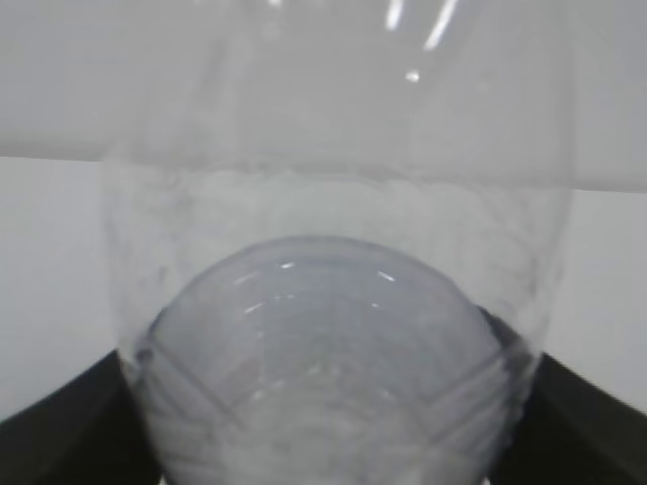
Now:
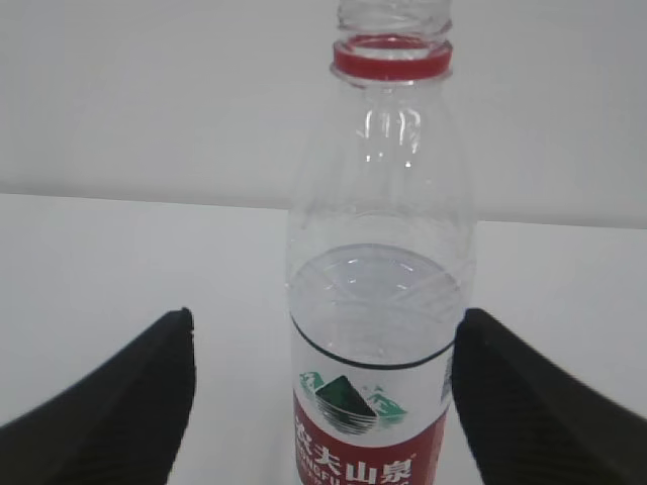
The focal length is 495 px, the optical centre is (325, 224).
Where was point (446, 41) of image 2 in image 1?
out of view
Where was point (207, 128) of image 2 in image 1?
[115, 60]
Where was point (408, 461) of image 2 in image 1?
out of view
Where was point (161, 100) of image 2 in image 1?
[48, 20]
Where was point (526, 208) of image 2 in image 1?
[523, 169]
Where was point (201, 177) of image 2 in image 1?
[113, 127]
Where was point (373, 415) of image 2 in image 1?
out of view
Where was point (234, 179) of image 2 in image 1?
[156, 130]
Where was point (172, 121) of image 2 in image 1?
[66, 50]
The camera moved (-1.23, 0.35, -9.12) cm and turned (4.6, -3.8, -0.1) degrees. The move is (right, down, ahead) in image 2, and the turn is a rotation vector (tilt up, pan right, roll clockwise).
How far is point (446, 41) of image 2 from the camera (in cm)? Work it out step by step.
In image 1: out of view, so can't triangulate
Estimated depth ~ 35.0 cm
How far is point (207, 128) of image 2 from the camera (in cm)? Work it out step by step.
In image 1: (115, 60)
Lens distortion: small
Corrected for the turn = (115, 60) rotated by (-4.6, 3.8, 0.1) degrees = (157, 106)
Parallax in x = 157 - 207 = -50 px
Pixels from centre = 157 - 325 = -168 px
Depth = (focal length * move right - pixels from centre * move ahead) / parallax = (495 * (-1.23) - (-168) * (-9.12)) / (-50) = (-608.85 - 1532.16) / (-50) = -2141.01 / (-50) = 42.8 cm
